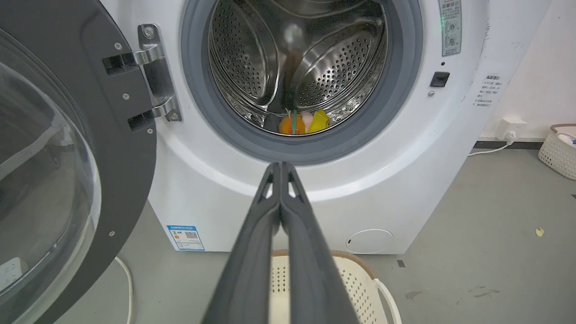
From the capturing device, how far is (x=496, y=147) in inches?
38.72

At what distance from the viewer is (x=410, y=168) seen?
1.287 ft

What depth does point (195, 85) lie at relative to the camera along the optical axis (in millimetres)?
331

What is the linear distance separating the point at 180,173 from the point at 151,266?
0.346 meters

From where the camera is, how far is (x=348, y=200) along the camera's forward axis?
44.5cm

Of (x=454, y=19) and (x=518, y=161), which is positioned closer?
(x=454, y=19)

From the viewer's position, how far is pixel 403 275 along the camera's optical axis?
561 mm

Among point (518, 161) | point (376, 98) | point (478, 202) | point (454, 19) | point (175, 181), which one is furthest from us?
point (518, 161)

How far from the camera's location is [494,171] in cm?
87.4

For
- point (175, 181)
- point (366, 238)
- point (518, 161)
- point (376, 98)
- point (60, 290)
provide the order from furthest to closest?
point (518, 161)
point (366, 238)
point (175, 181)
point (376, 98)
point (60, 290)

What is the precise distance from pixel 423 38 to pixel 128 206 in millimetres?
478

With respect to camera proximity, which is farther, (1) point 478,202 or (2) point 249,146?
(1) point 478,202

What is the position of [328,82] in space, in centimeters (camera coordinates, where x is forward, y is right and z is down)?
(71.5, 14.3, -24.3)

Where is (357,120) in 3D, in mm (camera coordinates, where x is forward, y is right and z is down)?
(405, 136, -66)

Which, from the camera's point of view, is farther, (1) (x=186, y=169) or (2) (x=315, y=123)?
(2) (x=315, y=123)

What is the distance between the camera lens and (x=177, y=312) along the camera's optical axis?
49.2 centimetres

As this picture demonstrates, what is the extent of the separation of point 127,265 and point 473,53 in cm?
85.7

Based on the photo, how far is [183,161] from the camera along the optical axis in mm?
395

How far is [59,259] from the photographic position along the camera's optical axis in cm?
22.3

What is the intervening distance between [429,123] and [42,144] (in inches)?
20.57

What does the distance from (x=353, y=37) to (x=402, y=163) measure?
42.9 centimetres

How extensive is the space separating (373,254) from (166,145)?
1.919ft

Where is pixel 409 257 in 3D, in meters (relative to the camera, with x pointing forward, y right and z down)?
(0.599, 0.349, 0.283)
